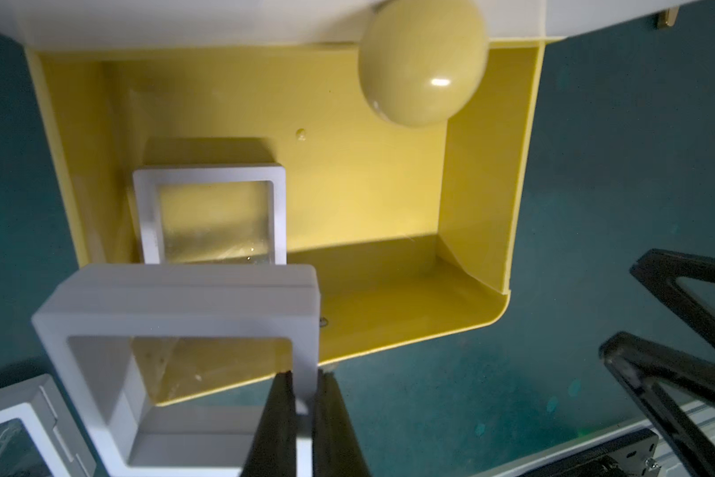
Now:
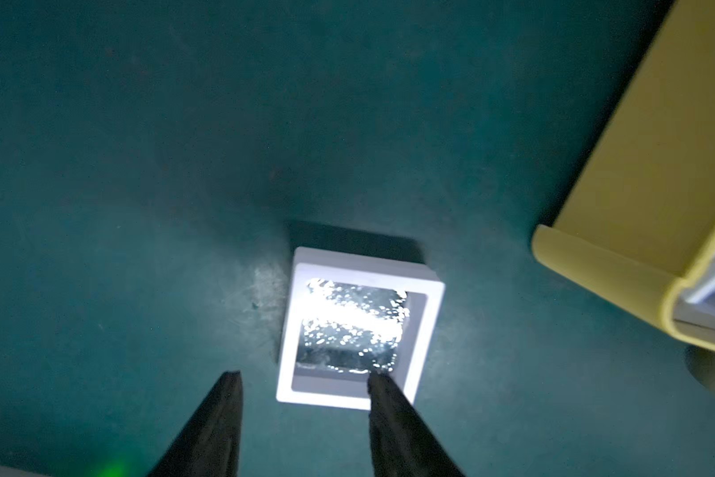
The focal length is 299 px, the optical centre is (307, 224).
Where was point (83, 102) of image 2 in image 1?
out of view
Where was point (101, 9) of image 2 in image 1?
out of view
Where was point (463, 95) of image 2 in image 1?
out of view
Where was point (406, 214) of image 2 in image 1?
[4, 345]
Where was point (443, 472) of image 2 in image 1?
on the gripper
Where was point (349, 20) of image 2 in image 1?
out of view
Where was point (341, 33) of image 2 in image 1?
out of view
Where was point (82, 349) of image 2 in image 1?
out of view
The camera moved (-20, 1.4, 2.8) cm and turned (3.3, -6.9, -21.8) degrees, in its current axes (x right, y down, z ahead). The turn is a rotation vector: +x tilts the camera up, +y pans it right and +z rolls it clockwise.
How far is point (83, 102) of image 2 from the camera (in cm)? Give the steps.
Same point in image 1: out of view, so can't triangulate
Depth ~ 12.9 cm
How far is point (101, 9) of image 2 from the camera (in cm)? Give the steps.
Same point in image 1: out of view, so can't triangulate
Depth ~ 12.2 cm
